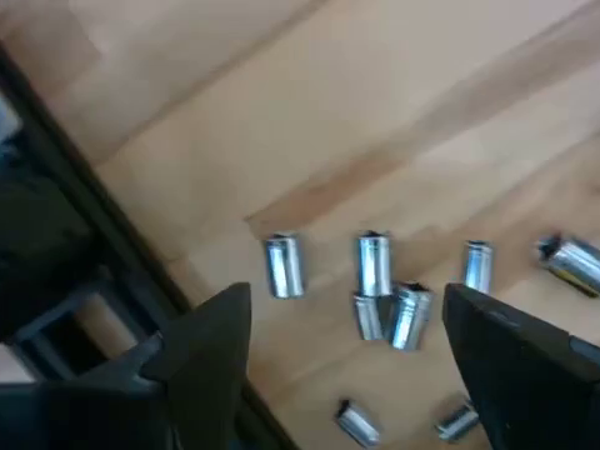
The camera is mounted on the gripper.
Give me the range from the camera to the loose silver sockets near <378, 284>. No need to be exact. 17 centimeters from the camera.
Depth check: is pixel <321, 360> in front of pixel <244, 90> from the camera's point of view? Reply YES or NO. NO
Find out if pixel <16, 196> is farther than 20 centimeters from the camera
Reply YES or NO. NO
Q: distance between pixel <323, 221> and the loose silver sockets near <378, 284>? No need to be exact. I get 4 centimeters.
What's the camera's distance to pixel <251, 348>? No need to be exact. Depth: 19 centimeters.
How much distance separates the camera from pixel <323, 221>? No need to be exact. 18 centimeters from the camera.
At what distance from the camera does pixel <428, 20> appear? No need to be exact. About 15 centimeters.
